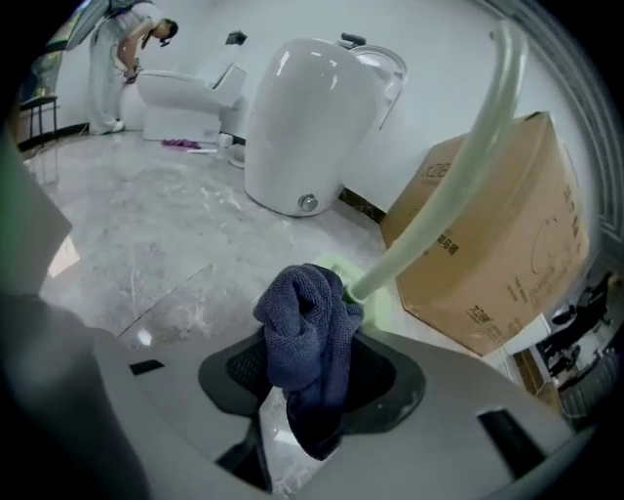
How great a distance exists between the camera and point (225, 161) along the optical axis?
0.611 m

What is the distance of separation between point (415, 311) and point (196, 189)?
0.654 metres

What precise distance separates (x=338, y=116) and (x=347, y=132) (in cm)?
4.8

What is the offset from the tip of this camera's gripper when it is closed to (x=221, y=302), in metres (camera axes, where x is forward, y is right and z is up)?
(0.060, -0.110, -0.014)

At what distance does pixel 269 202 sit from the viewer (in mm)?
398

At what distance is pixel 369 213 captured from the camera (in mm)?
978

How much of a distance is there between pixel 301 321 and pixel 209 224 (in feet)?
0.952

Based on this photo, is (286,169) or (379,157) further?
(379,157)

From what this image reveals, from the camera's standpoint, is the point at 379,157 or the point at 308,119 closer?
the point at 308,119

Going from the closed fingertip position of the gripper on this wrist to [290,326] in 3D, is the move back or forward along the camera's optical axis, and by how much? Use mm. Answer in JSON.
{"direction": "back", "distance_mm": 43}

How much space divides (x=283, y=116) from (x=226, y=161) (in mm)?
542

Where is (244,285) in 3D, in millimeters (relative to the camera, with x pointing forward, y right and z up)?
(201, -101, -52)

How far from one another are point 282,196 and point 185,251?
0.890ft

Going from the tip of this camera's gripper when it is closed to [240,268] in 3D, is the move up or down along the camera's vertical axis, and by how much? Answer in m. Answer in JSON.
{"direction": "up", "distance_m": 0.025}

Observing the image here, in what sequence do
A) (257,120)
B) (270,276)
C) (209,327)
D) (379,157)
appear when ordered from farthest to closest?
(379,157) > (257,120) > (270,276) > (209,327)

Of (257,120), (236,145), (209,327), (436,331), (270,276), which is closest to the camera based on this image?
(209,327)

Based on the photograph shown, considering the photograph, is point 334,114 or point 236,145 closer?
point 334,114

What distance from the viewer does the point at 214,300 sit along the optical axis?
0.534ft

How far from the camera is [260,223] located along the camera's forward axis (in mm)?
343

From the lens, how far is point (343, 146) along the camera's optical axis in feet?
1.076

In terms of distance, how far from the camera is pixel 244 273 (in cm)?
21.7

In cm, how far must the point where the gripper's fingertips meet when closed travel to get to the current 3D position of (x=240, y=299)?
12.0

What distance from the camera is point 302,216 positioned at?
18.49 inches

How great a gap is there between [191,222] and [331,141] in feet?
1.150

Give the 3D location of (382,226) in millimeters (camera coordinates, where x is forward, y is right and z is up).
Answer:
(875, 441, 154)

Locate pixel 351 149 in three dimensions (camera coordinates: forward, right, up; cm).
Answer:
(35.6, 10.7, 27.8)

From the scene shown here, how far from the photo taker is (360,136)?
0.330 metres
